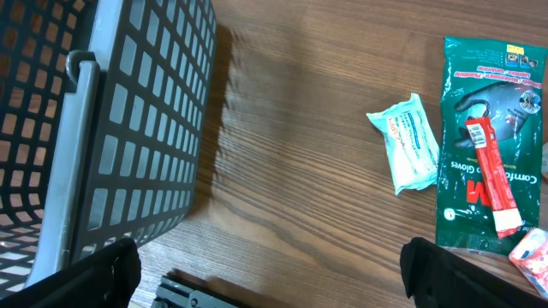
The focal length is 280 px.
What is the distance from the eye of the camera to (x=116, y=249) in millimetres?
83

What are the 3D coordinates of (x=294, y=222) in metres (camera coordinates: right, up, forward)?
(0.028, -0.097, 0.399)

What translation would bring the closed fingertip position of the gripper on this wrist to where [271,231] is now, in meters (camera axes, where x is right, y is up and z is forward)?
(-0.004, -0.077, 0.305)

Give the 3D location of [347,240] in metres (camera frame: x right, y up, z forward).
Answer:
(0.101, -0.120, 0.386)

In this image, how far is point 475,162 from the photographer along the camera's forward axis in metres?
0.363

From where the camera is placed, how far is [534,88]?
0.368 metres

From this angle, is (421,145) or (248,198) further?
(248,198)

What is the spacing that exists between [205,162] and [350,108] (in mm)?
234

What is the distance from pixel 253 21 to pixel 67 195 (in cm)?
40.1

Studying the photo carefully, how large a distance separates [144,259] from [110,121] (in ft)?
1.012

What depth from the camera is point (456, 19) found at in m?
0.416

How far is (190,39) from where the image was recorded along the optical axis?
0.305 m

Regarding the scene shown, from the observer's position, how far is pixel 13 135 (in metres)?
0.386

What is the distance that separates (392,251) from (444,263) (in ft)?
1.108

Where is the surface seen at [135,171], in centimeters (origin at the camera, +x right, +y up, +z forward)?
(-11.3, -1.4, 22.6)

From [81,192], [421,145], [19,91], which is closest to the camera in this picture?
[81,192]

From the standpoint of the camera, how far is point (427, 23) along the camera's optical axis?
0.421m

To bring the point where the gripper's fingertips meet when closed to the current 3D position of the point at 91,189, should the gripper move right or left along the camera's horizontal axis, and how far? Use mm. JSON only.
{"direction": "left", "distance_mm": 113}

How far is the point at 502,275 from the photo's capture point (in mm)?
357

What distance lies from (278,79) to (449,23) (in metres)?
0.273

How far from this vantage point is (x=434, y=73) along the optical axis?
408mm

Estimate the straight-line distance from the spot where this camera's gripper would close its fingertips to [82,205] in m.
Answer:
0.128

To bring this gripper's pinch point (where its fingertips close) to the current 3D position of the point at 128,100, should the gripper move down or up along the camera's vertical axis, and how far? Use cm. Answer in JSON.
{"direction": "up", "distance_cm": 7.3}

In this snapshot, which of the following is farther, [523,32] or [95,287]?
[523,32]

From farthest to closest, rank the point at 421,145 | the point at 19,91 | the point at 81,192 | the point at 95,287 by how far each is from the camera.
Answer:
the point at 19,91 → the point at 421,145 → the point at 81,192 → the point at 95,287

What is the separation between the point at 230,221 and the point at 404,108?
0.290 metres
